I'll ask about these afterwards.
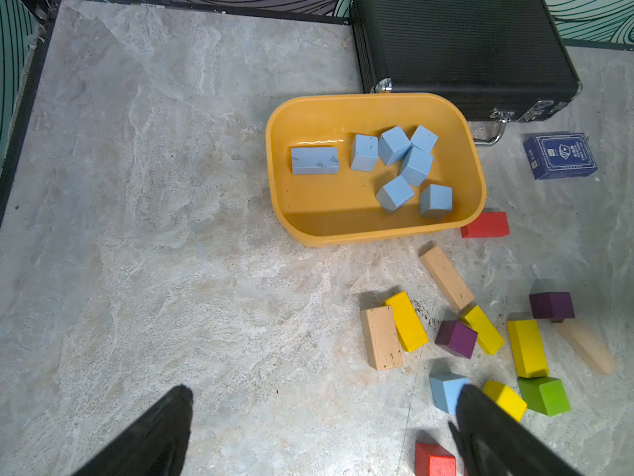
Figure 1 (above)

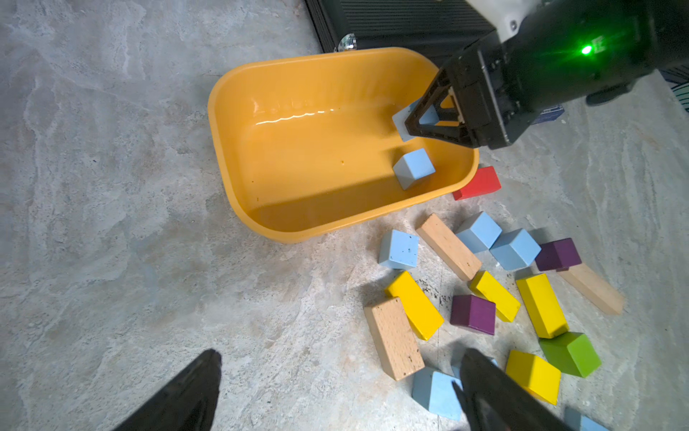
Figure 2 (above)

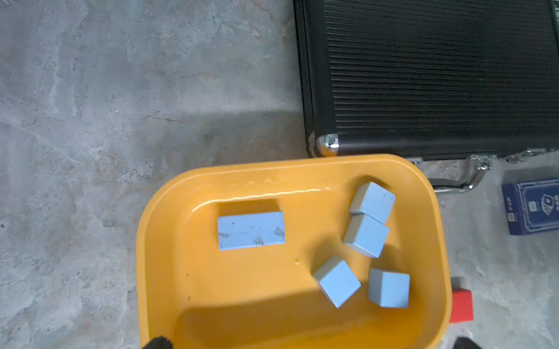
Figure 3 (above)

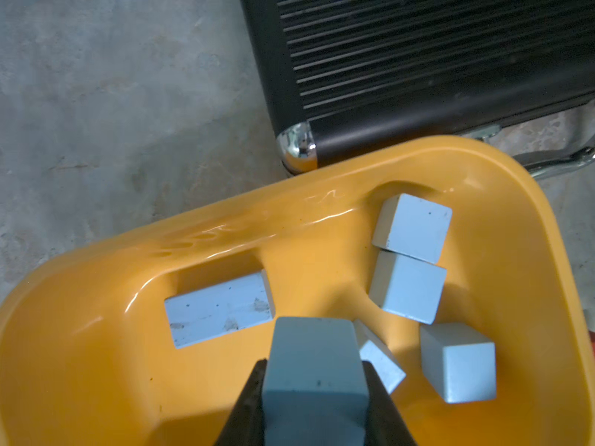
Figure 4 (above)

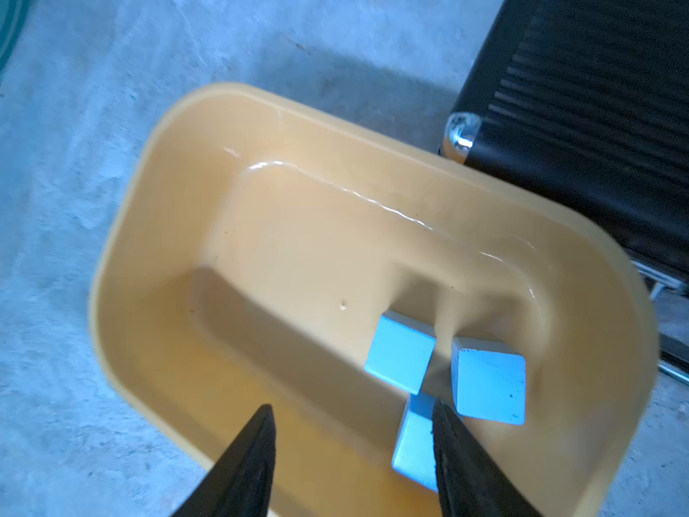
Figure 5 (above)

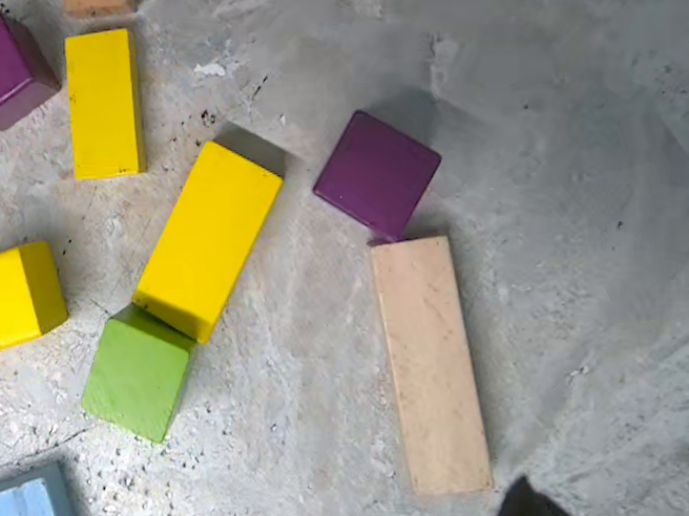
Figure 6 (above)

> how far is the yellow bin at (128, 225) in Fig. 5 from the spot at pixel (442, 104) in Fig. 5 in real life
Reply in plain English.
I'd say 20.0 centimeters.
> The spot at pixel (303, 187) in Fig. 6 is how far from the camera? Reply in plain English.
Its depth is about 26.0 centimeters.
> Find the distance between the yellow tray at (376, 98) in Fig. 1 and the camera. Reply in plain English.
It's roughly 32.1 centimeters from the lens.
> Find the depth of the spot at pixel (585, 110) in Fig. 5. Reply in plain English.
Roughly 10.7 centimeters from the viewpoint.
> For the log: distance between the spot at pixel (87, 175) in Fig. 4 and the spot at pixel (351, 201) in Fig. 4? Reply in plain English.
Straight line: 17.3 centimeters.
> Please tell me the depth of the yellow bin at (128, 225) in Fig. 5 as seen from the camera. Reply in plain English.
I'd say 16.5 centimeters.
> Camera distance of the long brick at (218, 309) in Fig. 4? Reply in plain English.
Close to 15.2 centimeters.
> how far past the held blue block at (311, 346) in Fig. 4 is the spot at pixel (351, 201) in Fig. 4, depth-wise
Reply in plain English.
About 7.0 centimeters further away.
